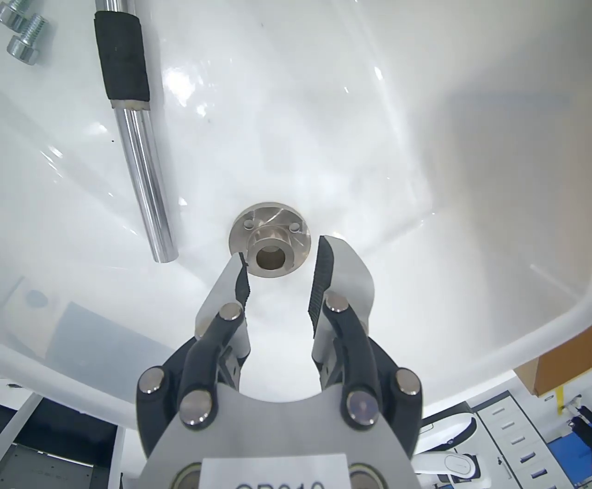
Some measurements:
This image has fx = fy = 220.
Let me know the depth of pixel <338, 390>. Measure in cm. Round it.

6 centimetres

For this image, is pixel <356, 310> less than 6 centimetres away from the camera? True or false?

false

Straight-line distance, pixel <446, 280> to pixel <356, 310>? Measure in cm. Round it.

17 centimetres

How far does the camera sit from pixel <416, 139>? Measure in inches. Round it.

6 inches

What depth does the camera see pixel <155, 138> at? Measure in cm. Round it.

13 centimetres

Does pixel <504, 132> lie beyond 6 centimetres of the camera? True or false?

true

